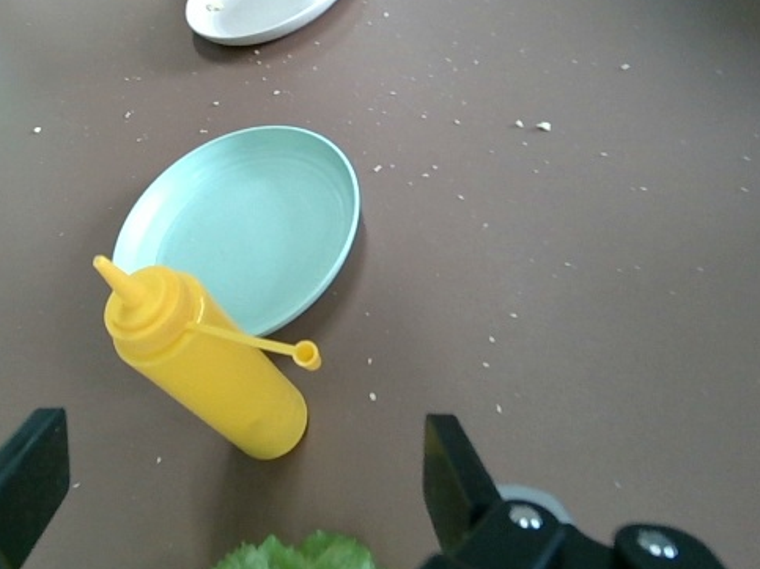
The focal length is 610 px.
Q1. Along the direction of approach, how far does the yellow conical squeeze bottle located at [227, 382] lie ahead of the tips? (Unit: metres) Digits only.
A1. 0.122

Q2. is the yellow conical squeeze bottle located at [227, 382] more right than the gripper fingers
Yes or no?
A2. no

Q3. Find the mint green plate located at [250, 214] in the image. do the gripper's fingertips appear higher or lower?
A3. lower

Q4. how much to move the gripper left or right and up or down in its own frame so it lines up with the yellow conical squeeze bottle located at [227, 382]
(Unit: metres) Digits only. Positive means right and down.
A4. [-0.019, 0.039]

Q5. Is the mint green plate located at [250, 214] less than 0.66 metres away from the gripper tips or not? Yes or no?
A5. yes

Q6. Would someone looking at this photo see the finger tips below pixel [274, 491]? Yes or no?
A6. no

